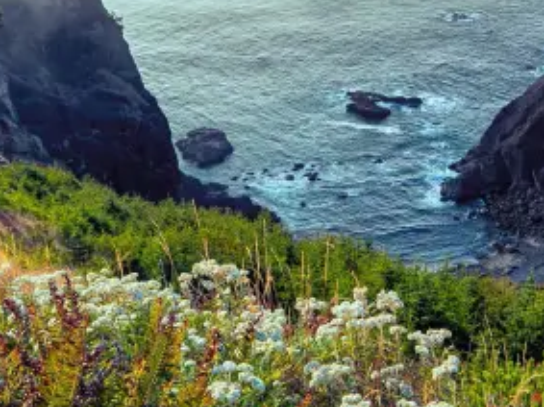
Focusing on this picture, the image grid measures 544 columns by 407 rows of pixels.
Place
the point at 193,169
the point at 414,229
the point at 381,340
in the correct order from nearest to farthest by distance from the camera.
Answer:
the point at 381,340, the point at 414,229, the point at 193,169

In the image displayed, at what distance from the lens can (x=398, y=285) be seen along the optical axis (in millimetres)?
12460

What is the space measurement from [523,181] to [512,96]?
1969 cm

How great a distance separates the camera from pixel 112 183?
53276 millimetres

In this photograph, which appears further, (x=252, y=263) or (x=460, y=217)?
(x=460, y=217)

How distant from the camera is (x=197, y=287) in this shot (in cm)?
921

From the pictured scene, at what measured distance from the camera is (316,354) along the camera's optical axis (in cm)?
644

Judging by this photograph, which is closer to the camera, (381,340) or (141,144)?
(381,340)

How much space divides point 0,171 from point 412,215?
106 ft

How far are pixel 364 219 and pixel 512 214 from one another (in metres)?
9.28

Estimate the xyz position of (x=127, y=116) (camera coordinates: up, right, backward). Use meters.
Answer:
(5.90, -9.64, -56.99)

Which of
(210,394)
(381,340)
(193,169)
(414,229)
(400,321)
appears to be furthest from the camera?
(193,169)

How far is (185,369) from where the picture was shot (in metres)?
5.05

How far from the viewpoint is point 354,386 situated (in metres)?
5.87

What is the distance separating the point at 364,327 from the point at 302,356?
808mm

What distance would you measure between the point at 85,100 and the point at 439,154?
86.4 ft

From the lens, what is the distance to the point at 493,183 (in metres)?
56.0

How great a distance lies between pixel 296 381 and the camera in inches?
228

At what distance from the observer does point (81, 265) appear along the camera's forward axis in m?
11.9

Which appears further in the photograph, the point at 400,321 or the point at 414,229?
the point at 414,229

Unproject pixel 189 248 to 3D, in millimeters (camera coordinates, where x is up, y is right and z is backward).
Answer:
(-674, -1257, -13205)

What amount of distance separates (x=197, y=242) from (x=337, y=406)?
806 centimetres

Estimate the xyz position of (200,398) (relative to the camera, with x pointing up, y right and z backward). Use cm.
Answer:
(-93, -34, -423)
